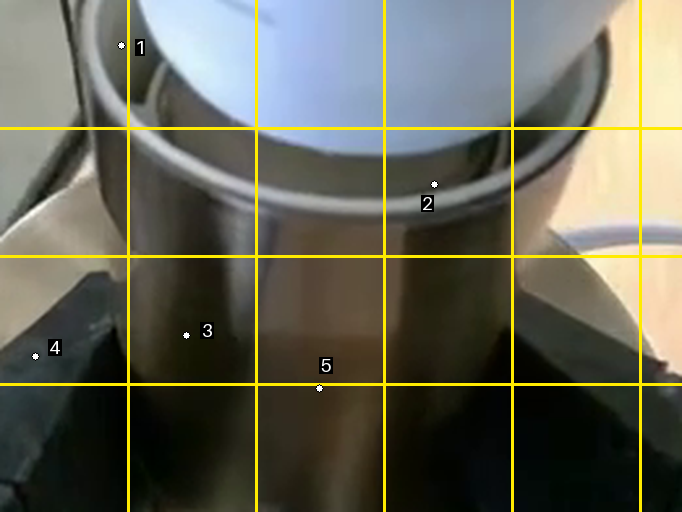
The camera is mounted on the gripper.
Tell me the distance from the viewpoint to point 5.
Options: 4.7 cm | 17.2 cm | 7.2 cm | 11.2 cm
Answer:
7.2 cm
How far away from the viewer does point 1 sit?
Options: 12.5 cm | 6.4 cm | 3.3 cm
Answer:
6.4 cm
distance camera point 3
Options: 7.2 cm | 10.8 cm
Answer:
7.2 cm
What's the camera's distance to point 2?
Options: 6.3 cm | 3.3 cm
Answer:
6.3 cm
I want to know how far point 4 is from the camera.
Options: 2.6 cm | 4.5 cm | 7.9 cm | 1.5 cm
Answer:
7.9 cm
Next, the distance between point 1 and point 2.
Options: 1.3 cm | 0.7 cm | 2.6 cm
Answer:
2.6 cm
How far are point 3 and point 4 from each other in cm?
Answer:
1.8 cm
